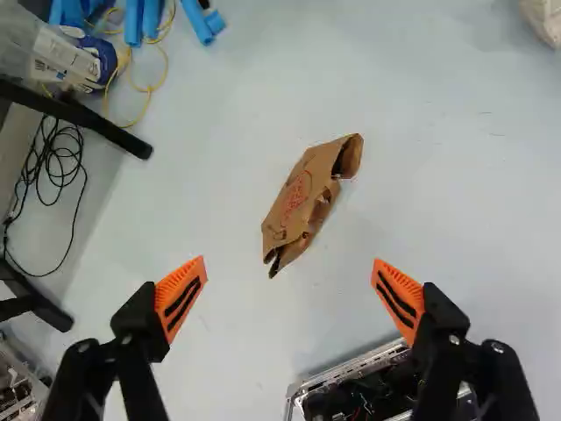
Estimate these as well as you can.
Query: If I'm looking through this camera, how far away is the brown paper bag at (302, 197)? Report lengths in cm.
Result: Roughly 54.9 cm
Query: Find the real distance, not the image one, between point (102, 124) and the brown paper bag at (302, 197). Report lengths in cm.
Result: Roughly 88.0 cm
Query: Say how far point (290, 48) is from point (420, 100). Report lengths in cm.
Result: Roughly 52.2 cm
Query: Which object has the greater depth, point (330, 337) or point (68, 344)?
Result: Point (68, 344)
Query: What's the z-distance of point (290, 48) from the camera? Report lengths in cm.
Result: Roughly 80.1 cm
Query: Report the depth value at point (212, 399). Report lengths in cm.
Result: Roughly 85.2 cm
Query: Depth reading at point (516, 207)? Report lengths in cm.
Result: Roughly 70.2 cm
